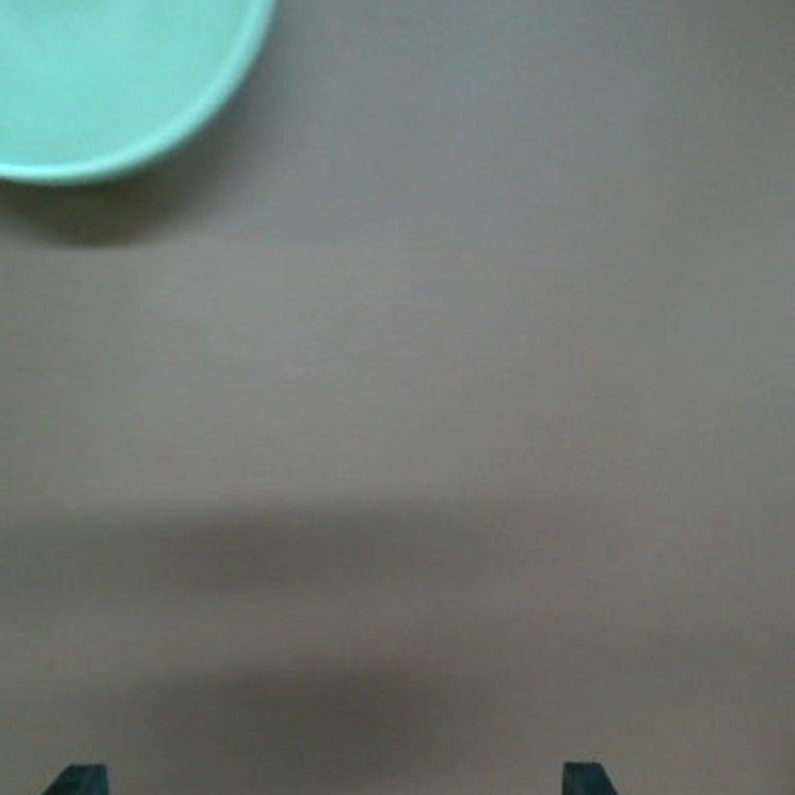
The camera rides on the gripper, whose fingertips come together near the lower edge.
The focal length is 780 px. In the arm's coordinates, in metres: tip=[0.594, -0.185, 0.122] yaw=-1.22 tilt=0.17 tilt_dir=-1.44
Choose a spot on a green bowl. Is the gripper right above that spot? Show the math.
Green bowl: pixel (20, 70)
Spot straight below the gripper: (299, 611)
Error right in the image ≈ -0.084 m
Error up in the image ≈ 0.186 m
Image right, in the arm's axes = (cos(yaw), sin(yaw)) = (cos(-1.22), sin(-1.22)) = (0.344, -0.939)
Image up, in the arm's axes = (-sin(yaw), cos(yaw)) = (0.939, 0.344)
Move = error right × image right + error up × image up = -0.084 × (0.344, -0.939) + 0.186 × (0.939, 0.344) = (0.146, 0.143) m
Target = tip + move = (0.594, -0.185) + (0.146, 0.143) = (0.740, -0.042) m
Length of the move = √(0.146² + 0.143²) = 0.204 m
Lined up (within 0.02 m)? 0.204 ≥ 0.02, so no
